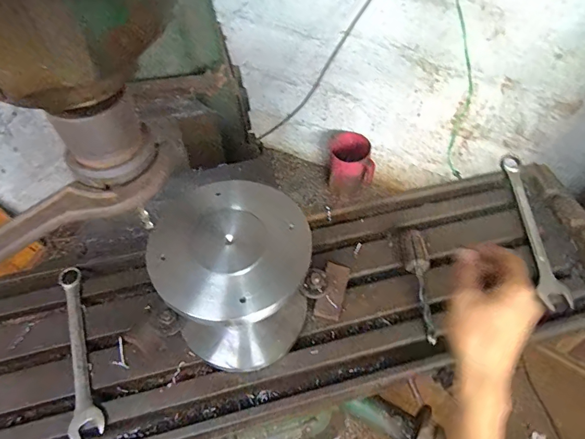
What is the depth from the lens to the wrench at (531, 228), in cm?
63.5
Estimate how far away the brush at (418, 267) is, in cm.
56.9
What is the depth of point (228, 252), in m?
0.410
